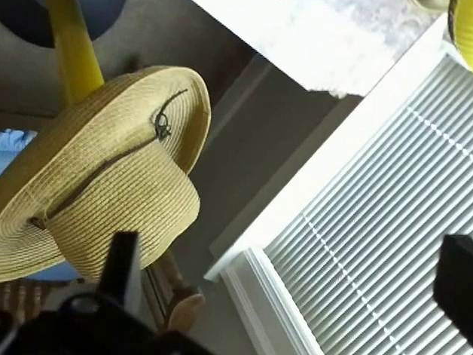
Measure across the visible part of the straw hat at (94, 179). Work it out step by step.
Physical span ≈ 16.4 cm
Edges: (42, 130), (166, 248)
Span in pixels = √((166 − 42)² + (248 − 130)²) = 171 px
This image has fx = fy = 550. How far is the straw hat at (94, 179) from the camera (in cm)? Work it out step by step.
Distance = focal length × physical span / span in pixels = 550 × 16.4 / 171 = 52.7 cm
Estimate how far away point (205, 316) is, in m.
1.390
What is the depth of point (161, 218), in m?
0.531
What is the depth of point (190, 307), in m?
1.097
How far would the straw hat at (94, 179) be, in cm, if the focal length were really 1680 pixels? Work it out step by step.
Distance = focal length × physical span / span in pixels = 1680 × 16.4 / 171 = 161.1 cm
